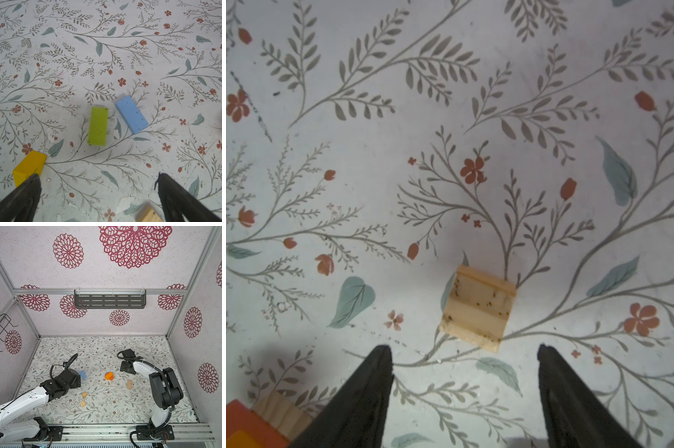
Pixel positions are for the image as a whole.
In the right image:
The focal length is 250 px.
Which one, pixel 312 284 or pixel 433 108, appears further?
pixel 312 284

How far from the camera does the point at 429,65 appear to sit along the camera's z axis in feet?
0.42

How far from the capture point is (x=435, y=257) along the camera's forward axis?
0.14m

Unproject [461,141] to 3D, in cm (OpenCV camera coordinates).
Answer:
(0.6, -4.0, 12.8)

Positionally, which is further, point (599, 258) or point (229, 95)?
point (229, 95)

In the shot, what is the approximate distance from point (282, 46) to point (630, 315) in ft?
0.75

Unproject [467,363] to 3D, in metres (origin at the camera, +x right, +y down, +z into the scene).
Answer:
(0.010, 0.070, 0.135)

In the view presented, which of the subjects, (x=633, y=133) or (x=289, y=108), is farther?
(x=289, y=108)

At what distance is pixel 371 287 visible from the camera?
0.14m

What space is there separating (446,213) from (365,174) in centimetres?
4.9

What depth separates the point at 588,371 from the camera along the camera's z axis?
12.3 cm

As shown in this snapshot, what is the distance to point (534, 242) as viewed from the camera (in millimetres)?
124

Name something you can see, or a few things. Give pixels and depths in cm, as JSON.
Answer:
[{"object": "grooved tan block", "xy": [478, 306], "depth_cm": 11.7}]

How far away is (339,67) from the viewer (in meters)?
0.14

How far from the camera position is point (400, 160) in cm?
13.5

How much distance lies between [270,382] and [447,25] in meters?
0.22

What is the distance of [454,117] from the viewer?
0.420 feet
